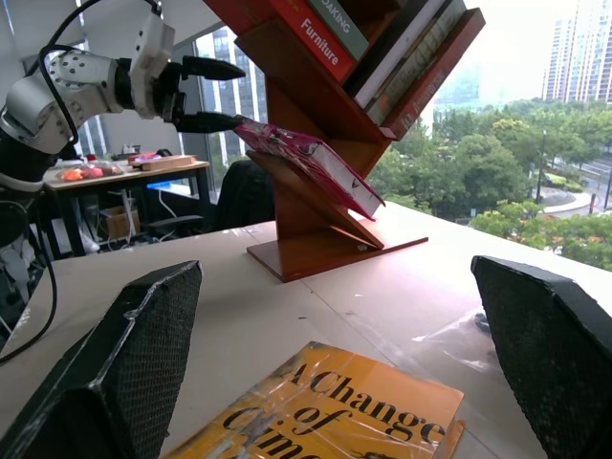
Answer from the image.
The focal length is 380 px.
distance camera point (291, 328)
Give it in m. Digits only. 0.446
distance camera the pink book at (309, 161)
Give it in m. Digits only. 0.476
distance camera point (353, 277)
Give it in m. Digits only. 0.565
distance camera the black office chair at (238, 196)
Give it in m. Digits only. 1.036
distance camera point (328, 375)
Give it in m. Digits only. 0.336
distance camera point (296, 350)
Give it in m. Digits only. 0.401
